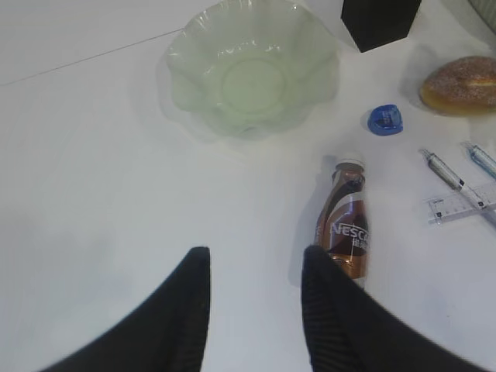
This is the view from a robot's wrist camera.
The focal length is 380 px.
### Forward gap along the gripper's pointing direction between gripper tips and the coffee bottle at pixel [342, 232]?
9.8 in or so.

### Which way is the coffee bottle at pixel [342, 232], left or right of the gripper jaws?
right

